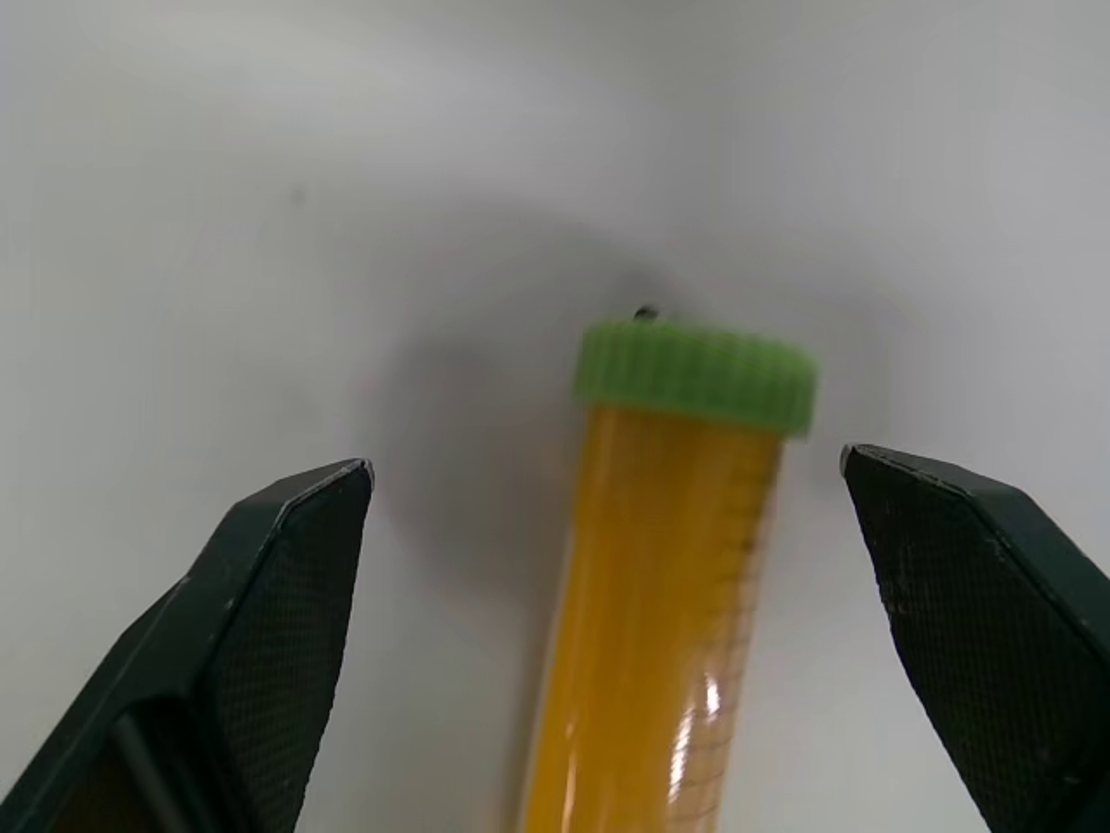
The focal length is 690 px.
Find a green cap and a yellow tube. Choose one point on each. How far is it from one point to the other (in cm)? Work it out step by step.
Green cap: pixel (656, 365), depth ≈ 9.3 cm
Yellow tube: pixel (630, 755), depth ≈ 9.6 cm
Offset in the image plane ≈ 5.5 cm
Depth offset = 9.6 − 9.3 = 0.3 cm
Total distance = √(offset in the image plane² + depth offset²) = √(5.5² + 0.3²) = 5.5 cm
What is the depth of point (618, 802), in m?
0.097
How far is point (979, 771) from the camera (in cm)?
6.9
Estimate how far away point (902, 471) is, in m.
0.084
